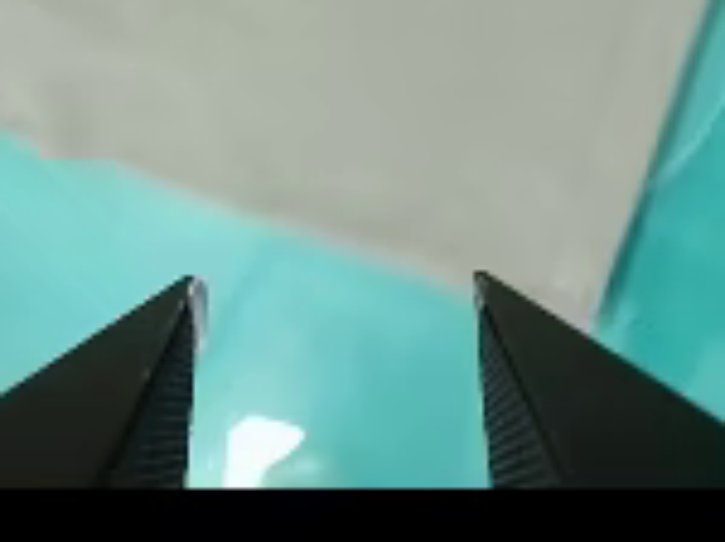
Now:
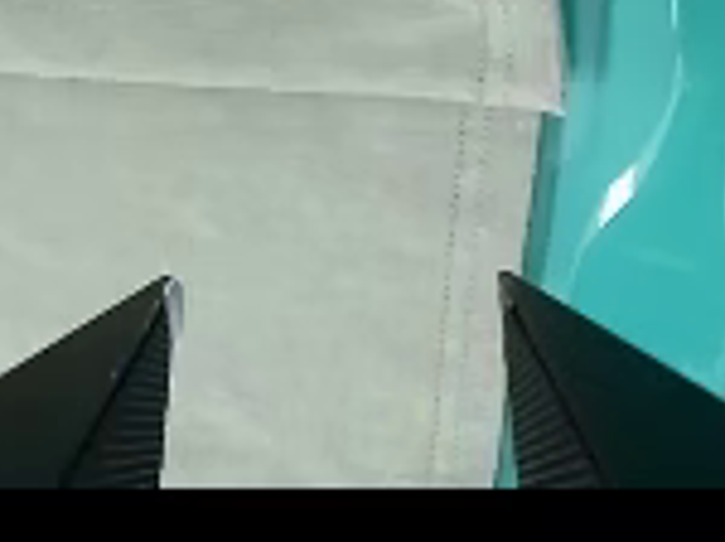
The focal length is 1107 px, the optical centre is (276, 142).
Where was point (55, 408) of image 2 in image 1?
on the gripper
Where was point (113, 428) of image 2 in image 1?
on the gripper
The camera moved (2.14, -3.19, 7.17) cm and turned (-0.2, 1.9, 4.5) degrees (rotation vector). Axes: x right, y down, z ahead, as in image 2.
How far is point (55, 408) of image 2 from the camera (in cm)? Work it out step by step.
In image 1: it moves with the camera, so can't triangulate
Estimated depth ~ 12.1 cm
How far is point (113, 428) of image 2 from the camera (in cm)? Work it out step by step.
In image 1: it moves with the camera, so can't triangulate
Estimated depth ~ 13.4 cm
